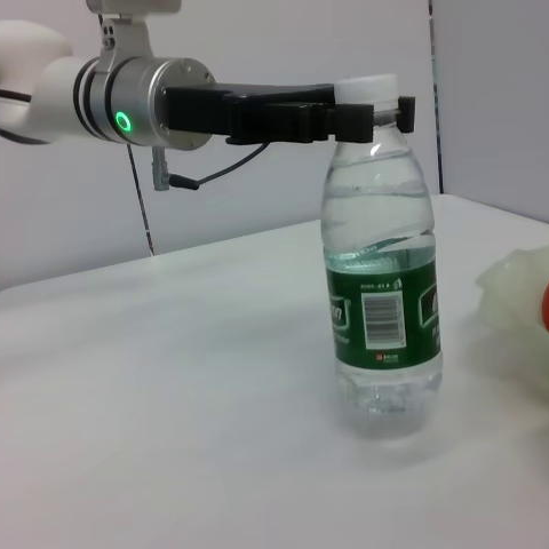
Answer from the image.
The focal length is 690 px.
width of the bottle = 5.9 cm
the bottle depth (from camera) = 36.0 cm
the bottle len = 21.2 cm
